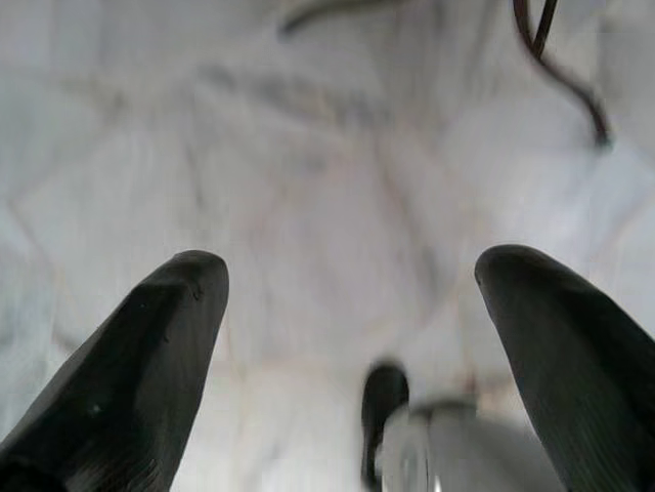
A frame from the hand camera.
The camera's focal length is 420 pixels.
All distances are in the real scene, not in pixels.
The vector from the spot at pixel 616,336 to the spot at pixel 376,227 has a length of 62.7 centimetres.
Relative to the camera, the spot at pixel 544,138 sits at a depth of 75.6 centimetres.
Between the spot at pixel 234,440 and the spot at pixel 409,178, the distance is 49.8 centimetres.
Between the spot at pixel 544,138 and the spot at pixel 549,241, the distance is 20.0 centimetres.
